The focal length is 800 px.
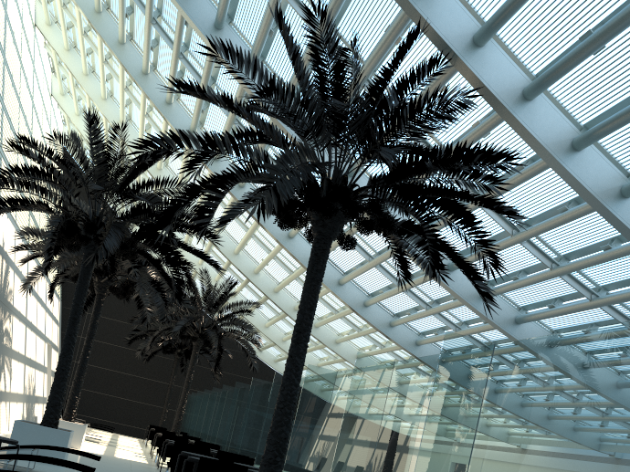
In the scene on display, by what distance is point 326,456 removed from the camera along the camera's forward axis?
39.1 feet

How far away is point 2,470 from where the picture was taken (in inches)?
294

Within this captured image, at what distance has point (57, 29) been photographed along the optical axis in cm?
2871

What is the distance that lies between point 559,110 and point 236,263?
60.3 feet

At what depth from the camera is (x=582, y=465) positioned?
5360mm

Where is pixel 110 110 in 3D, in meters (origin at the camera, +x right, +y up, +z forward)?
(-6.89, 4.12, 28.56)

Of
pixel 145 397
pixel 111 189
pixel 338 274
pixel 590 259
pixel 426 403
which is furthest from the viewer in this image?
pixel 145 397

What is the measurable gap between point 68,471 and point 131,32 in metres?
13.1

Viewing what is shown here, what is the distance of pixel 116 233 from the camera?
14.4m

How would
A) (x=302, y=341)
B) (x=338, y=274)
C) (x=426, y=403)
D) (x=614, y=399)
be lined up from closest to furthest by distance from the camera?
(x=614, y=399)
(x=426, y=403)
(x=302, y=341)
(x=338, y=274)

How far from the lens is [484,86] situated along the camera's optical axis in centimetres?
1006

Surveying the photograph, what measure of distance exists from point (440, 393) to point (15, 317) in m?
18.4

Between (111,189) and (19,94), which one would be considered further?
(19,94)

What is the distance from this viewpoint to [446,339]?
7.26 meters

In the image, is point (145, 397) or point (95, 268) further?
point (145, 397)

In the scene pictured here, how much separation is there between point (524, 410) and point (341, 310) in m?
19.6

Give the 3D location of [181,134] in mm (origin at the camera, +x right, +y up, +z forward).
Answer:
(-1678, 1230, 10531)

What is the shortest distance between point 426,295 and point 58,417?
31.5 ft

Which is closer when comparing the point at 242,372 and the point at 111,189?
the point at 111,189

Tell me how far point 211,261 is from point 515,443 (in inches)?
415

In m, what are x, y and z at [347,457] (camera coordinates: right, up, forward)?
(0.40, -2.74, 9.67)

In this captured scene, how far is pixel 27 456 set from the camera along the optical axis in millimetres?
9578

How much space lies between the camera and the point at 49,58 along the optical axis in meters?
33.8
